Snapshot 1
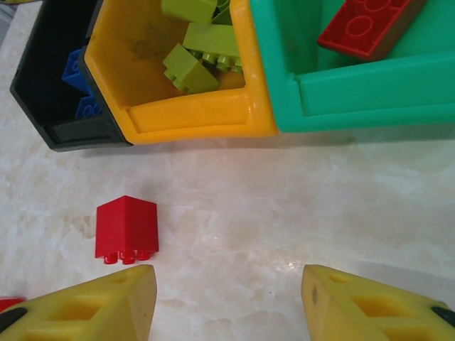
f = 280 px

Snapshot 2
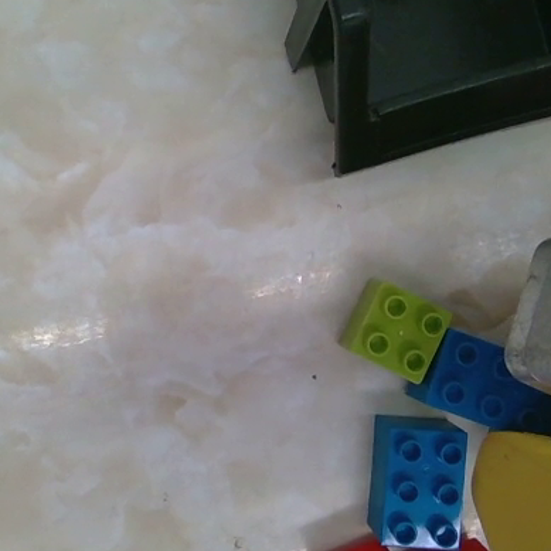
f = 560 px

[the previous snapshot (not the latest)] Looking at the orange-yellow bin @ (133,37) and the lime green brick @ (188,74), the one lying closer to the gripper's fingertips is the lime green brick.
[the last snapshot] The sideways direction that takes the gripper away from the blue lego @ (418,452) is left.
